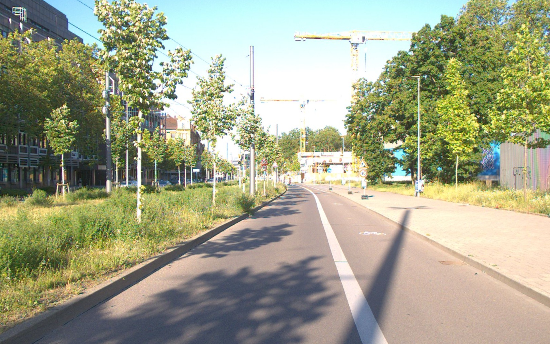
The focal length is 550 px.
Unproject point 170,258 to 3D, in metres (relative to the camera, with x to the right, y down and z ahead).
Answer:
(-1.90, 1.51, 10.02)

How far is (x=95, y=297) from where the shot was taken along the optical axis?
6497mm

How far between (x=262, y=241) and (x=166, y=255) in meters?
3.89

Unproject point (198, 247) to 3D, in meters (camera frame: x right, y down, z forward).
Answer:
(-1.68, 1.59, 12.18)

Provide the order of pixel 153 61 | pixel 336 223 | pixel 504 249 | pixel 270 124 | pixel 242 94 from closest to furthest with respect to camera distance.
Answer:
1. pixel 504 249
2. pixel 153 61
3. pixel 336 223
4. pixel 242 94
5. pixel 270 124

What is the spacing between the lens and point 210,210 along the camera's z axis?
17.5 metres

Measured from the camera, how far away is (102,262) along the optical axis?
28.0 ft

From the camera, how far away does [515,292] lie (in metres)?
7.76

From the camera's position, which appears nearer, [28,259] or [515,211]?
[28,259]

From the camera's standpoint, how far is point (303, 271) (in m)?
9.24

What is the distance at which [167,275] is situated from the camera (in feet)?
28.5

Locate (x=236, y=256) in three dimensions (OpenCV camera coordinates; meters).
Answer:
(-0.76, 1.59, 10.89)

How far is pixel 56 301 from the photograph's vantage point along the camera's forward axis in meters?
6.09

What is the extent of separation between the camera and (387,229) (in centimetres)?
1719

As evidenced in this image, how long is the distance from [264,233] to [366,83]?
59.6 meters

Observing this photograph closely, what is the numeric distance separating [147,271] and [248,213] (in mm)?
13826

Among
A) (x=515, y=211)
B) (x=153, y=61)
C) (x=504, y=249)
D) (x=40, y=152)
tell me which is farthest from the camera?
(x=40, y=152)

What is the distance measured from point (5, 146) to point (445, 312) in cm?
5949

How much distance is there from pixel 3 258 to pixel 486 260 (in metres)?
7.88

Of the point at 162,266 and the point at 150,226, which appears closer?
the point at 162,266

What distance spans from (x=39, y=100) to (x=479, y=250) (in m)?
51.5

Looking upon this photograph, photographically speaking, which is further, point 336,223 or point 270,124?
point 270,124

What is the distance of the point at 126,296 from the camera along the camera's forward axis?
23.8ft
